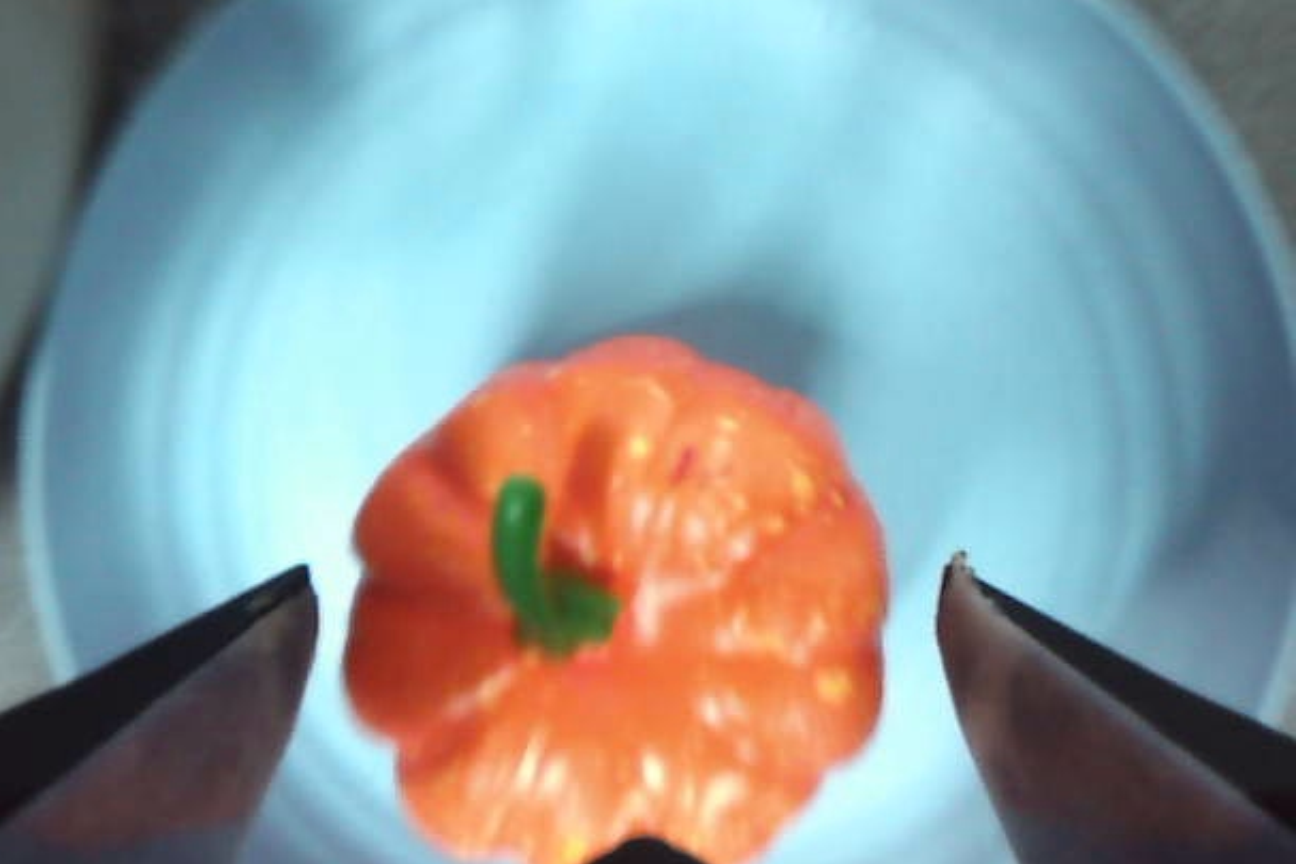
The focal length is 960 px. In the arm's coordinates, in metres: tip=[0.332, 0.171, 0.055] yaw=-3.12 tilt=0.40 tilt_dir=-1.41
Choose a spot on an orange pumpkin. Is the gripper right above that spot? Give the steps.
Orange pumpkin: pixel (648, 658)
Spot straight below the gripper: (629, 590)
Gap right in the image ≈ 0.003 m
Gap up in the image ≈ -0.007 m
Image right, in the arm's axes = (cos(yaw), sin(yaw)) = (cos(-3.12), sin(-3.12)) = (-1.000, -0.022)
Image up, in the arm's axes = (-sin(yaw), cos(yaw)) = (0.022, -1.000)
Move = gap right · image right + gap up · image up = 0.003 · (-1.000, -0.022) + (-0.007) · (0.022, -1.000) = (-0.003, 0.007) m
Goal = tip + move = (0.332, 0.171) + (-0.003, 0.007) = (0.329, 0.178) m
Length of the move = √((-0.003)² + 0.007²) = 0.008 m
Lined up (within 0.02 m)? 0.008 < 0.02, so yes
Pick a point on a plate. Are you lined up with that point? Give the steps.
Plate: pixel (848, 141)
Spot straight below the gripper: (629, 590)
Gap right in the image ≈ 0.035 m
Gap up in the image ≈ 0.072 m
Image right, in the arm's axes = (cos(yaw), sin(yaw)) = (cos(-3.12), sin(-3.12)) = (-1.000, -0.022)
Image up, in the arm's axes = (-sin(yaw), cos(yaw)) = (0.022, -1.000)
Move = gap right · image right + gap up · image up = 0.035 · (-1.000, -0.022) + 0.072 · (0.022, -1.000) = (-0.033, -0.073) m
Goal = tip + move = (0.332, 0.171) + (-0.033, -0.073) = (0.299, 0.098) m
Length of the move = √((-0.033)² + (-0.073)²) = 0.080 m
Lined up (within 0.02 m)? 0.080 ≥ 0.02, so no
